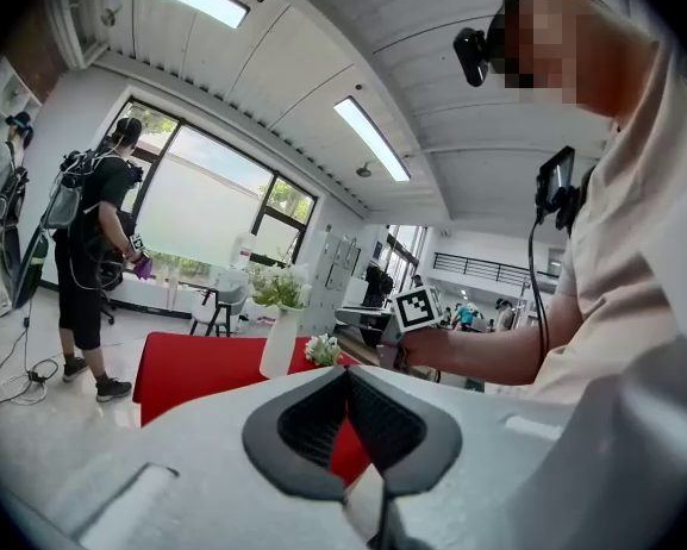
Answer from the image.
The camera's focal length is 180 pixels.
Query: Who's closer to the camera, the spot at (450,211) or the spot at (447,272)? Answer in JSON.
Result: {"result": "spot at (450,211)"}
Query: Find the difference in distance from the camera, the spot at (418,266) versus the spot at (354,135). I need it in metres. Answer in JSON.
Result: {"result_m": 2.93}
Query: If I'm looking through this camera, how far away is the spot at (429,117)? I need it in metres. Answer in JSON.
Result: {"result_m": 1.36}
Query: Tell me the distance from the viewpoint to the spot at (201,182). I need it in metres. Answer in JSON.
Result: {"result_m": 2.11}
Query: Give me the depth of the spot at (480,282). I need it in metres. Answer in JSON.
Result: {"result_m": 4.77}
